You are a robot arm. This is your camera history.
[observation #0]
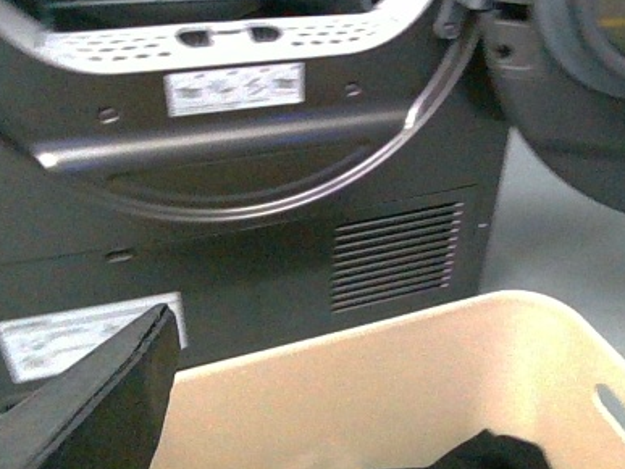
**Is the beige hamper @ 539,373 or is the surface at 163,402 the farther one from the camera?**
The beige hamper @ 539,373

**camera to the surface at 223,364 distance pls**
44.3 cm

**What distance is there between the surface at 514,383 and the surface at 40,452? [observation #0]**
49.2 cm

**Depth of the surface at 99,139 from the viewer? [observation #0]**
55.7 cm

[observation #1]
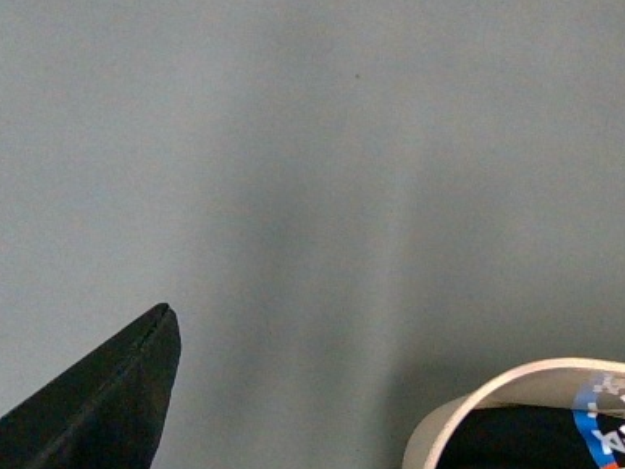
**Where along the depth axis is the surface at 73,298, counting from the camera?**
44.4 cm

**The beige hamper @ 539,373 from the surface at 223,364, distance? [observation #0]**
24.3 cm

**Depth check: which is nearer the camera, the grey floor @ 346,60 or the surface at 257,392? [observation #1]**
The surface at 257,392

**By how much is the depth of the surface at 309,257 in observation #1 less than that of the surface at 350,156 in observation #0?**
20.0 cm

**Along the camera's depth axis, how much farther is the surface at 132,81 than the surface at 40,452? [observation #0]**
47.3 cm

